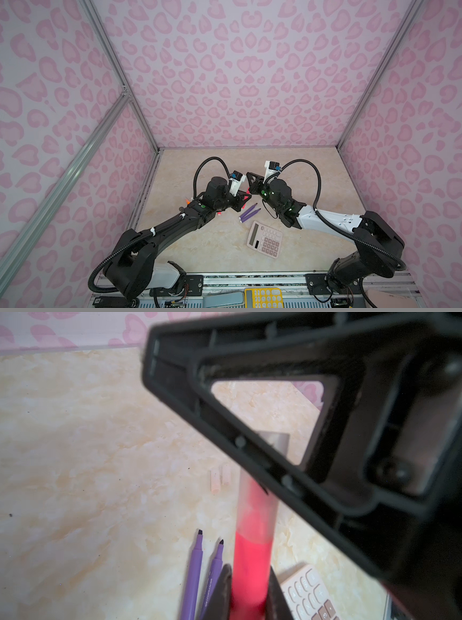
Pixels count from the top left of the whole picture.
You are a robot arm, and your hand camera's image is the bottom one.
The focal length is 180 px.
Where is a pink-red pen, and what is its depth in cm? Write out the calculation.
Pixel: (252, 568)
Opposite edges: (234, 550), (270, 553)
Size in pixels = sqrt((270 - 234)**2 + (553 - 550)**2) = 36 px
Physical size ~ 1.4 cm
Depth = focal length * physical size / size in pixels = 180 * 1.4 / 36 = 7.0 cm
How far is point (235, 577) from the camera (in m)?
0.069
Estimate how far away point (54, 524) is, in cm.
20.5
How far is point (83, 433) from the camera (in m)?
0.270
